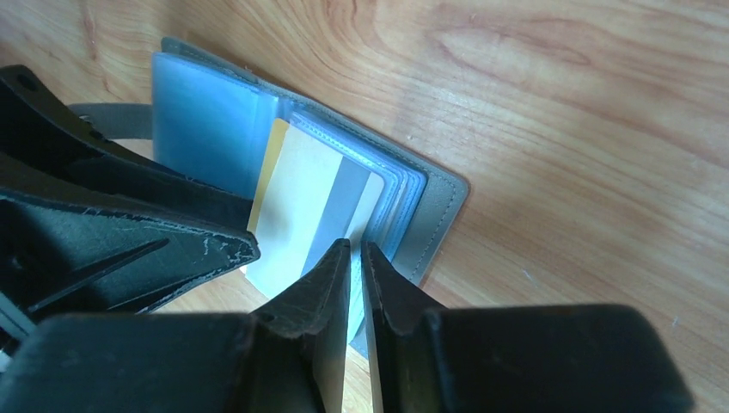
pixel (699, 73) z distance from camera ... 9 centimeters
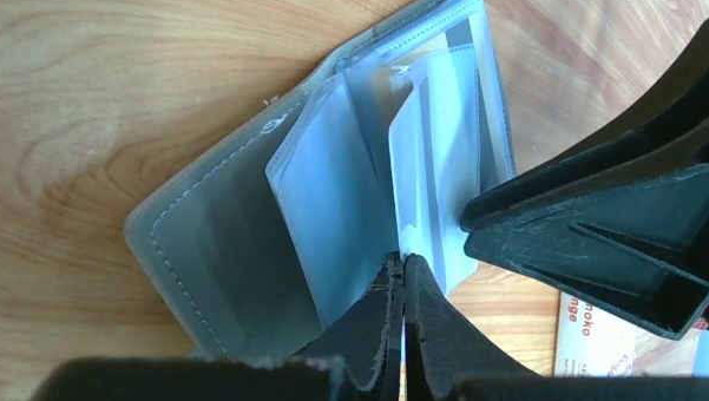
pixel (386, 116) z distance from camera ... 15 centimeters
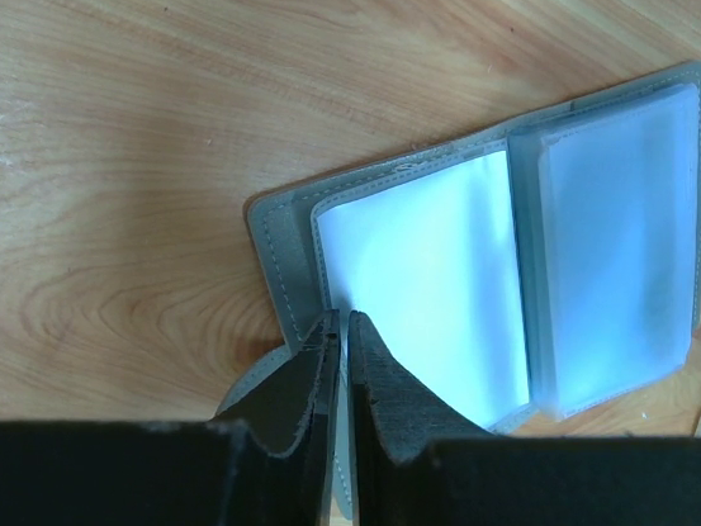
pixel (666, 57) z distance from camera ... 18 centimeters
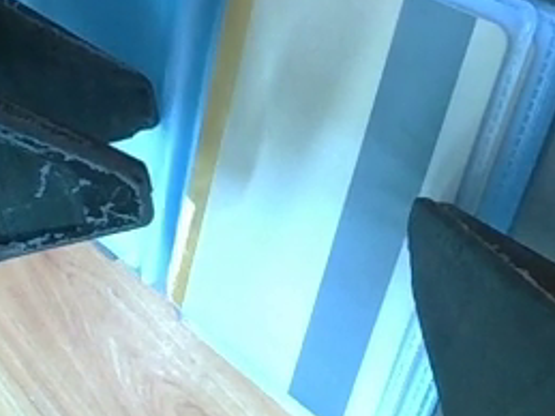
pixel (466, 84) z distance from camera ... 14 centimeters
